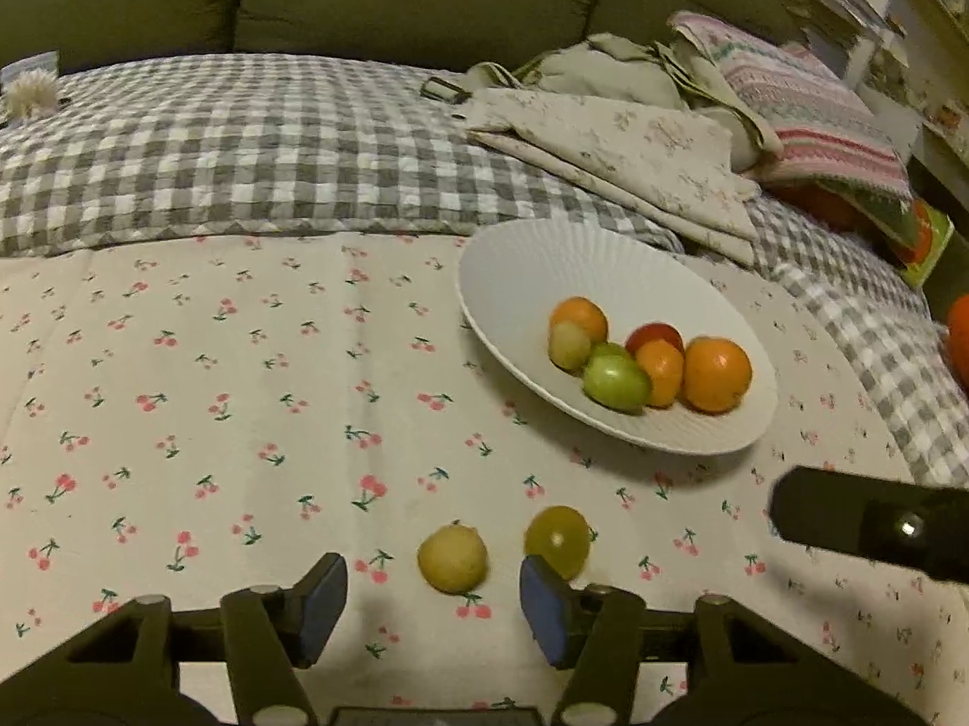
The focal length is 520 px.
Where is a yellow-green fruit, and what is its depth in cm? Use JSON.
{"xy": [555, 535], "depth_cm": 20.9}
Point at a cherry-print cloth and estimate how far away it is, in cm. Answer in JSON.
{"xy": [188, 418], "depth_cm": 24.3}
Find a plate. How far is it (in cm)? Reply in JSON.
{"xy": [520, 269], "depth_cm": 32.8}
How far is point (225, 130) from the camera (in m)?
0.341
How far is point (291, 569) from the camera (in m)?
0.203
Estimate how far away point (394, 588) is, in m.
0.206
